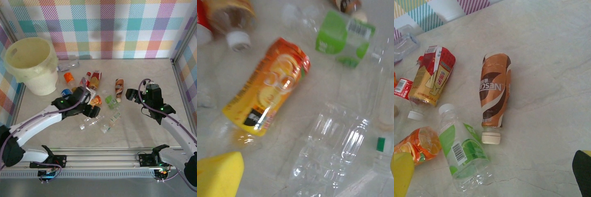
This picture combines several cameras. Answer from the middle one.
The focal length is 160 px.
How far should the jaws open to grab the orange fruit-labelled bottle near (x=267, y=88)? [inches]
2.1 in.
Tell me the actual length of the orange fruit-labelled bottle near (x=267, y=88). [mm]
186 mm.
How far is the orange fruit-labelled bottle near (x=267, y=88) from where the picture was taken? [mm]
197 mm.
